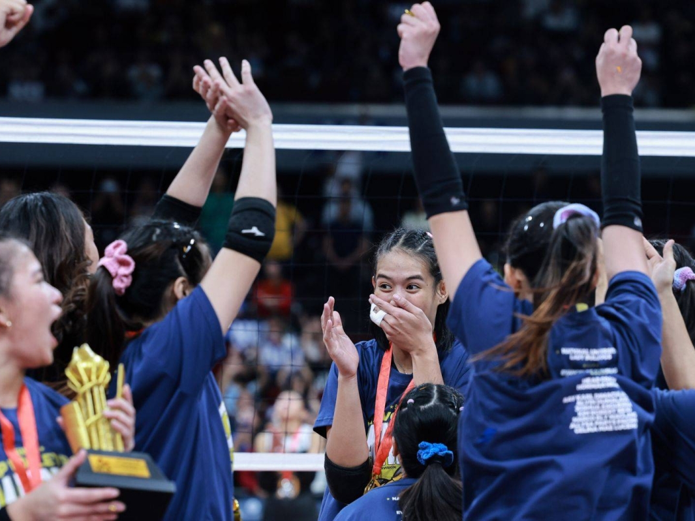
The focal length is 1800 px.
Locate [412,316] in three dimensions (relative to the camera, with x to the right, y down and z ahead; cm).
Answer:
(25, 22, 697)

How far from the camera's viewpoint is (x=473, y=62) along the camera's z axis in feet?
96.4

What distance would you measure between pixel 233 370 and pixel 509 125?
6.18m

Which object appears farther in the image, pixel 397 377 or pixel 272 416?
pixel 272 416

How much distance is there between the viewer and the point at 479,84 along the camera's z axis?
28511mm

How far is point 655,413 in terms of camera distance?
5.44 meters

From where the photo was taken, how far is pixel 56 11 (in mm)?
29522

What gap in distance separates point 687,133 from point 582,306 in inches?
208

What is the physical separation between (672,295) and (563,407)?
1.25m

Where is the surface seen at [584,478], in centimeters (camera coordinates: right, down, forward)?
(62, 58, 475)

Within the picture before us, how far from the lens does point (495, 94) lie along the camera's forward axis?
28.2 m

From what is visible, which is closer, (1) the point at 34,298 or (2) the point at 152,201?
(1) the point at 34,298

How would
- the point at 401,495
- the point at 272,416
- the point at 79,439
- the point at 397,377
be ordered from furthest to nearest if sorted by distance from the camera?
the point at 272,416, the point at 397,377, the point at 401,495, the point at 79,439

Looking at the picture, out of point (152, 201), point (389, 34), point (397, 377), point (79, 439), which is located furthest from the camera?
point (389, 34)

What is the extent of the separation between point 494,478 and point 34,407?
126 centimetres

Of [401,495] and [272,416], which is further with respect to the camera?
[272,416]

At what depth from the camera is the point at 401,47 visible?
5356mm

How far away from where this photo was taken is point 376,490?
6.12 meters

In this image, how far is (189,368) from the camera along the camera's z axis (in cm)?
490

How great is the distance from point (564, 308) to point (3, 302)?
4.94 ft

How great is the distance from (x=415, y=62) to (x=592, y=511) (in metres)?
1.43

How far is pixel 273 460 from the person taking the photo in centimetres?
990

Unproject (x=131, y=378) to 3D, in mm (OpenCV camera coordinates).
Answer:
(-604, 331, 5040)
